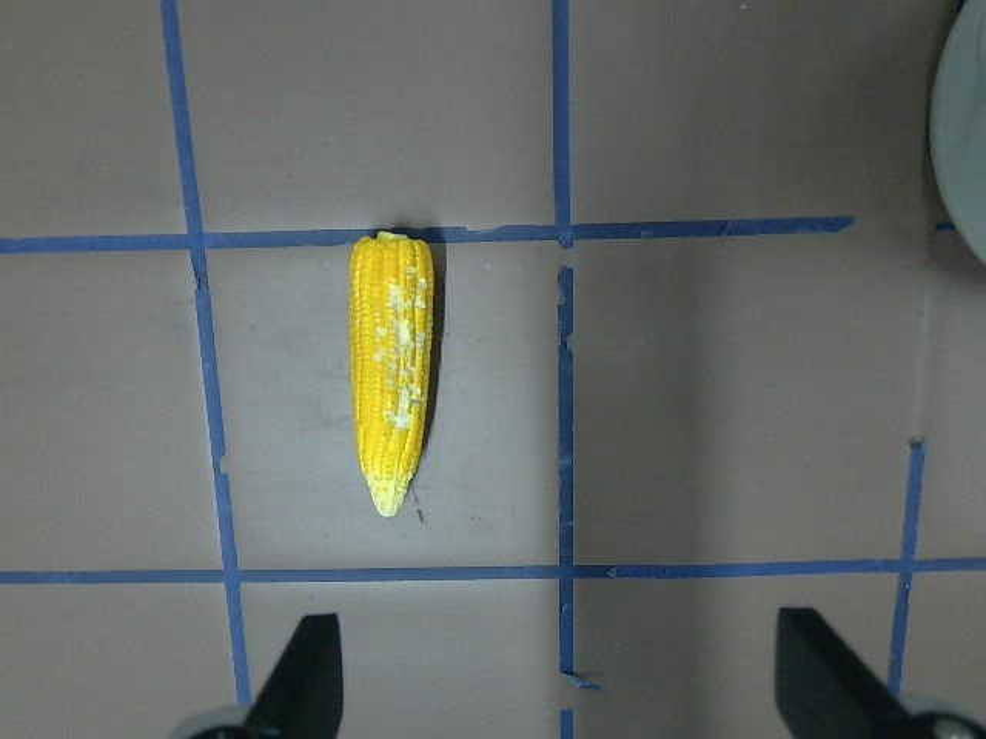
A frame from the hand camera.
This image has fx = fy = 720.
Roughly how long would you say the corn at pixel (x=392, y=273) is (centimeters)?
18.1 cm

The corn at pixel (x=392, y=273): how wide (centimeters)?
4.6 cm

